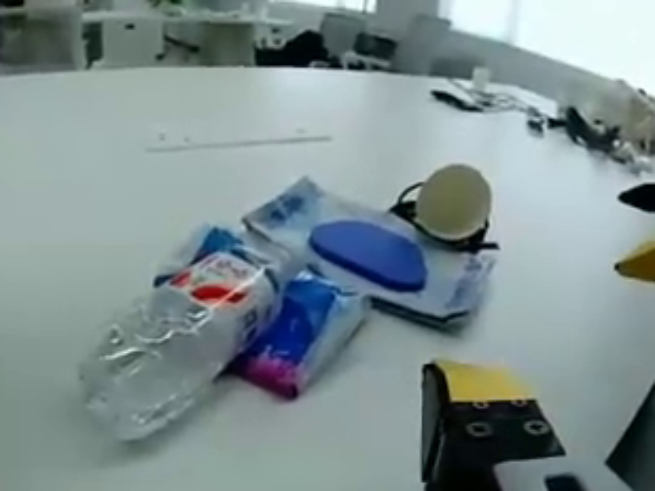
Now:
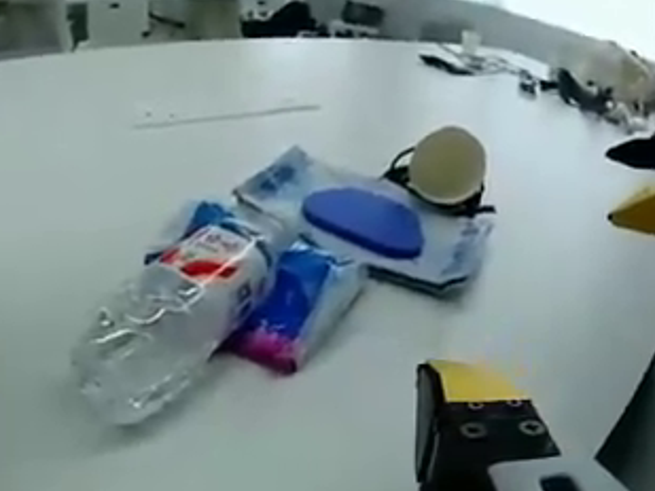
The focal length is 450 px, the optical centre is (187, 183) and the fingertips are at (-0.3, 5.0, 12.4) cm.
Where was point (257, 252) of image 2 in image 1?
[265, 279]
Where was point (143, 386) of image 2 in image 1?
[148, 403]
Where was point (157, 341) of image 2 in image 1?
[165, 360]
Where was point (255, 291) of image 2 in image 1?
[261, 317]
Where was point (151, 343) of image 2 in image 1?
[159, 362]
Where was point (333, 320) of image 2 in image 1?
[336, 348]
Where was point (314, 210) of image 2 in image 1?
[322, 241]
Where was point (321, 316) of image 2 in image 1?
[324, 344]
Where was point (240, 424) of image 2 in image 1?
[243, 445]
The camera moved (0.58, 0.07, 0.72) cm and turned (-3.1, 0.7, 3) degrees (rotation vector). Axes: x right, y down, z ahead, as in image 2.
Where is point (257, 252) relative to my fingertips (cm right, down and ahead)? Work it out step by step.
Match in image 1: (265, 279)
Lens distortion: small
Corrected for the turn = (265, 279) rotated by (3.1, -0.7, -3) degrees = (263, 250)
Parallax in x = 263 - 257 = 6 px, too small to triangulate
Depth ~ 25.3 cm
Right of the camera = (x - centre x) * depth / focal length = (257 - 187) * 25.3 / 450 = 3.9 cm
Down from the camera = (y - centre y) * depth / focal length = (252 - 183) * 25.3 / 450 = 3.9 cm
Offset = (right, down, depth) - fingertips = (3.9, 3.9, 25.3) - (-0.3, 5.0, 12.4) = (4.2, -1.1, 12.9) cm
Would closing now pinch that exact spot? no
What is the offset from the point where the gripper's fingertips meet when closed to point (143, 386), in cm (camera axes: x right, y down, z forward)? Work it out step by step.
Match in image 1: (148, 403)
Lens distortion: too large to triangulate
Depth ~ 20.2 cm
Right of the camera ~ -2.2 cm
Down from the camera ~ 9.9 cm
Offset = (right, down, depth) - fingertips = (-2.2, 9.9, 20.2) - (-0.3, 5.0, 12.4) = (-1.9, 4.9, 7.8) cm
Would closing now pinch that exact spot? no
